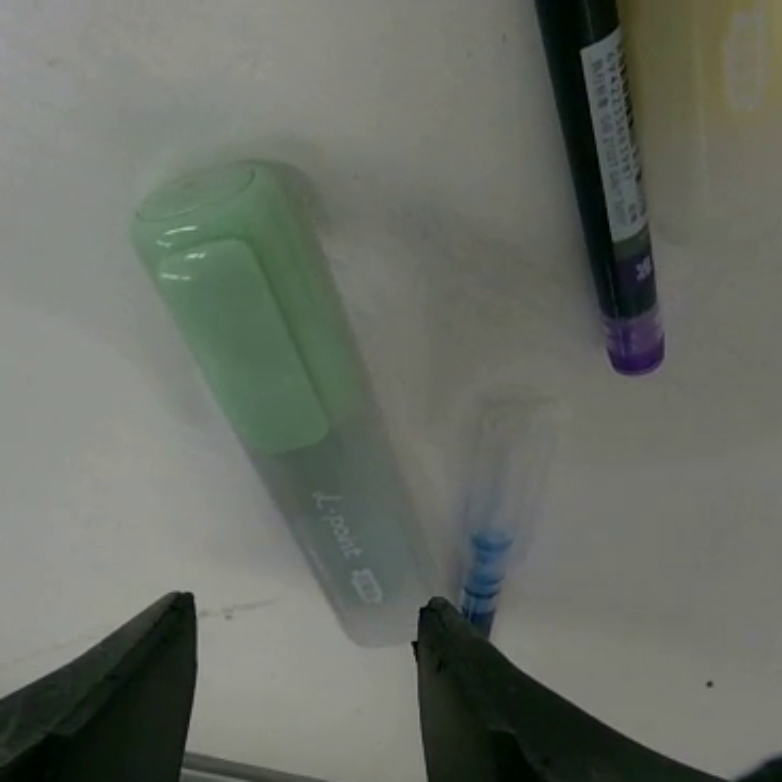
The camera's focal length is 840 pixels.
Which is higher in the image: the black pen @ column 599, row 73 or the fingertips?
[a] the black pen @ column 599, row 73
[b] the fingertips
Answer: [a] the black pen @ column 599, row 73
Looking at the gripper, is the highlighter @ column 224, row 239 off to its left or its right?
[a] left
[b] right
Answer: [a] left
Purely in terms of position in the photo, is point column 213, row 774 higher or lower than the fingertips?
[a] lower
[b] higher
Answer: [a] lower
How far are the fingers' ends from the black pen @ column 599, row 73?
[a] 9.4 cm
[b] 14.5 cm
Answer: [a] 9.4 cm
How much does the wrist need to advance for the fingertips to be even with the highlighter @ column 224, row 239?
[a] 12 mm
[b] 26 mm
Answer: [b] 26 mm
